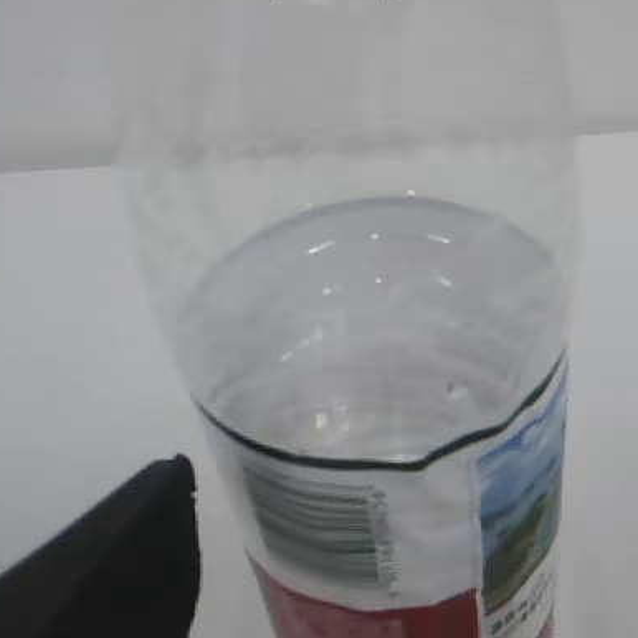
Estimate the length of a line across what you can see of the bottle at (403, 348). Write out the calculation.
Actual size ~ 14.4 cm
Endpoints: (174, 348), (564, 348)
Size in the image = 564 - 174 = 390 px
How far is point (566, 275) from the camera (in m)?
0.326
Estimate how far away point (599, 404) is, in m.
0.272
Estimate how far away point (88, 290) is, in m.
0.335
